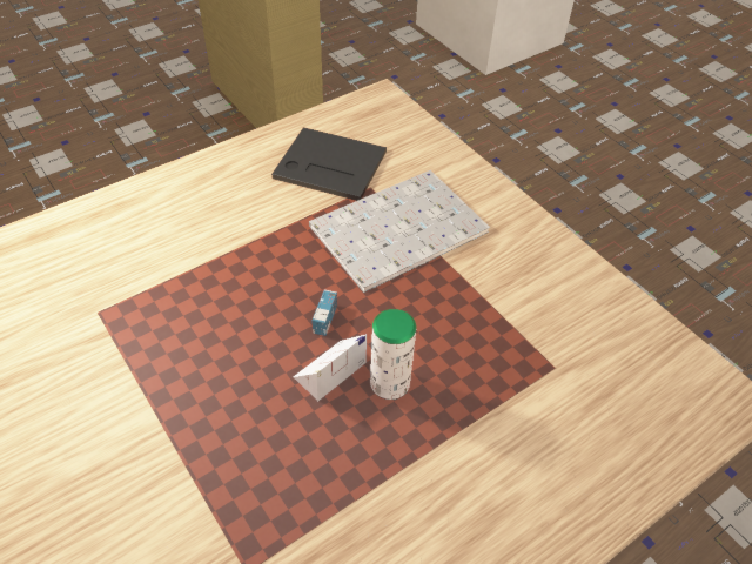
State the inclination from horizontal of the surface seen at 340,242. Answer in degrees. 0
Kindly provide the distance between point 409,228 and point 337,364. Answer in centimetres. 31
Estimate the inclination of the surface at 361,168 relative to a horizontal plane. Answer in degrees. 0
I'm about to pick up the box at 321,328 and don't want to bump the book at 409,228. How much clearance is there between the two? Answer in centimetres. 5
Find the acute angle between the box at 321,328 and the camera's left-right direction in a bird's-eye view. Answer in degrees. 75
